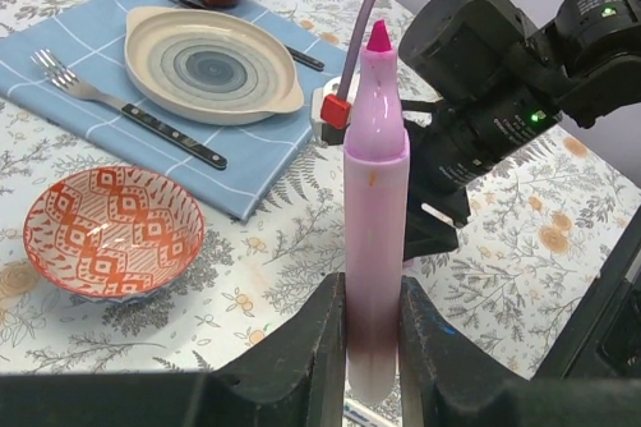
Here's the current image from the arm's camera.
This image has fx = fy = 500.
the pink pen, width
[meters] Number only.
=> 0.014
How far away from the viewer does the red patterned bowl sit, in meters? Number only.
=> 0.405
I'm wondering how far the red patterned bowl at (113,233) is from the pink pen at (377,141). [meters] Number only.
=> 0.373
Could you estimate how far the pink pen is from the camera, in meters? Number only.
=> 0.101
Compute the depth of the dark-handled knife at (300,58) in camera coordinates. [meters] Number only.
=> 0.644
